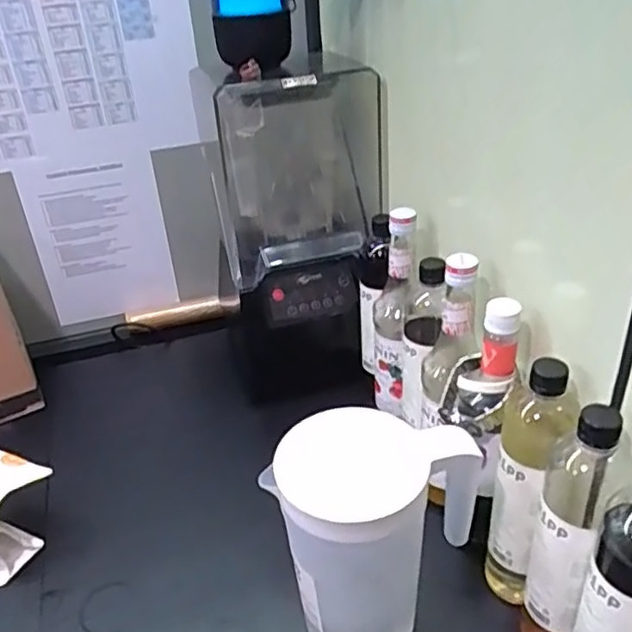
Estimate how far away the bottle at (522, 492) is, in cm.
59.6
